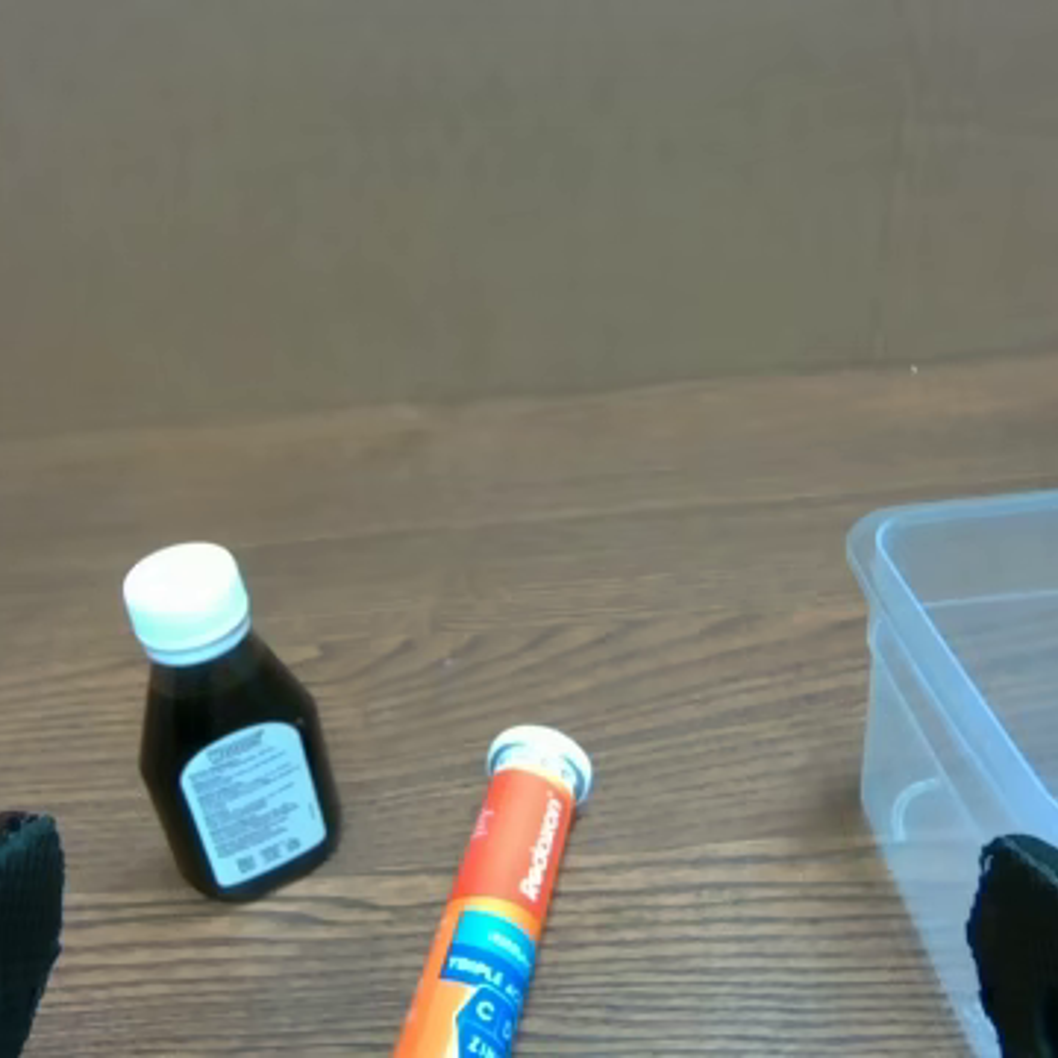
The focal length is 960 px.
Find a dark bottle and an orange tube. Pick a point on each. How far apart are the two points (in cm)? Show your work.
Dark bottle: pixel (233, 753), depth ≈ 26.7 cm
Orange tube: pixel (483, 959), depth ≈ 24.0 cm
Offset across the image ≈ 8.4 cm
Depth offset = 26.7 - 24.0 = 2.7 cm
Total distance = √(offset across the image² + depth offset²) = √(8.4² + 2.7²) = 8.8 cm
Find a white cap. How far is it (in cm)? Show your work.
Position in the image: (189, 601)
Edges: (168, 547), (205, 658)
Span in the image = √((205 - 168)² + (658 - 547)²) = 117 px
True span ≈ 3.3 cm
Depth = focal length × true span / span in the image = 960 × 3.3 / 117 = 27.1 cm
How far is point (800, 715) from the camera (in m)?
0.345
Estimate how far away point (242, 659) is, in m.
0.264
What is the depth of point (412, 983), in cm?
26.6
